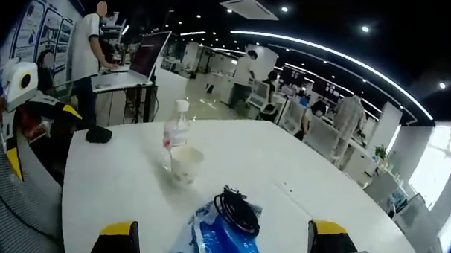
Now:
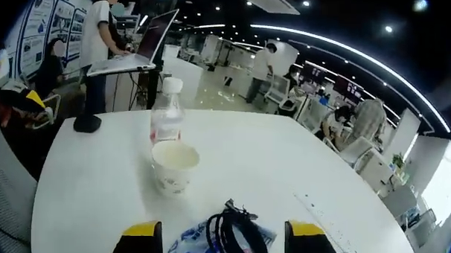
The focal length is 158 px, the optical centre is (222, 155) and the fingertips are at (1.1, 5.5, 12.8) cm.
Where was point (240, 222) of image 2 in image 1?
[236, 199]
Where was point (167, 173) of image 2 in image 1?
[182, 168]
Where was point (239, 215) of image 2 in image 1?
[234, 195]
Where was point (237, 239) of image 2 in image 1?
[236, 210]
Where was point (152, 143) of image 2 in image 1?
[167, 148]
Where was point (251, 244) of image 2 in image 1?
[246, 213]
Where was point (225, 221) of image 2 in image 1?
[226, 199]
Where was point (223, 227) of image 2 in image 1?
[225, 202]
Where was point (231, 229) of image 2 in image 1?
[231, 204]
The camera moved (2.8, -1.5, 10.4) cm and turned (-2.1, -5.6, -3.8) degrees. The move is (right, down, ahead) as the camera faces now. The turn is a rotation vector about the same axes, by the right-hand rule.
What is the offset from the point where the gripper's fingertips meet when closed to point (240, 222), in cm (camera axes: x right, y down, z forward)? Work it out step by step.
Same point in image 1: (236, 199)
Lens distortion: too large to triangulate
Depth ≈ 20.9 cm
Right of the camera ≈ 2.6 cm
Down from the camera ≈ 9.5 cm
Offset = (right, down, depth) - fingertips = (2.6, 9.5, 20.9) - (1.1, 5.5, 12.8) = (1.5, 4.0, 8.1) cm
If I closed now, would that point be between the fingertips? no
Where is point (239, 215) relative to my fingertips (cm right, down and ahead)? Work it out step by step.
Same point in image 1: (234, 195)
Lens distortion: too large to triangulate
Depth ≈ 21.9 cm
Right of the camera ≈ 2.4 cm
Down from the camera ≈ 8.8 cm
Offset = (right, down, depth) - fingertips = (2.4, 8.8, 21.9) - (1.1, 5.5, 12.8) = (1.3, 3.3, 9.1) cm
If I closed now, would that point be between the fingertips? no
